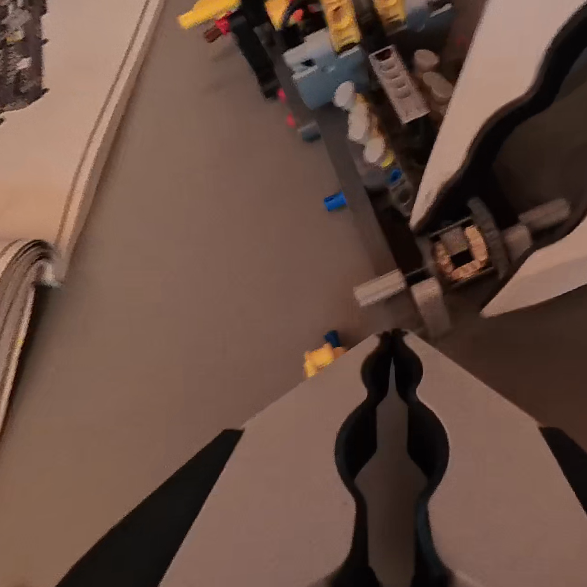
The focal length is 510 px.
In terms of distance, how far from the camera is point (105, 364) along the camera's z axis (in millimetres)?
210

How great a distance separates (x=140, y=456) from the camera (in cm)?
18.4

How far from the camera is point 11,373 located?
0.217m

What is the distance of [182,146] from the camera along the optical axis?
0.257 meters

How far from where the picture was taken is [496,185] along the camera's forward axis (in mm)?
171

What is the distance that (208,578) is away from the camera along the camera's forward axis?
0.067 meters

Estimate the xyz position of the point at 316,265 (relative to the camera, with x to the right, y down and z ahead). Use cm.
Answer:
(1.1, -0.8, 19.8)

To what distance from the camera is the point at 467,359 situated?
15.7 centimetres

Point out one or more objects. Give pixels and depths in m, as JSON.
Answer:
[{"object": "table", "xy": [199, 180], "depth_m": 0.243}, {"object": "long lego chassis", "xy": [350, 35], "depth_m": 0.175}, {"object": "open instruction booklet", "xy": [7, 55], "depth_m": 0.337}]

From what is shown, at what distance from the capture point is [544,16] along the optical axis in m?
0.116

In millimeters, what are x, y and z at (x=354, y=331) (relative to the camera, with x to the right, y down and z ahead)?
(23, 15, 178)
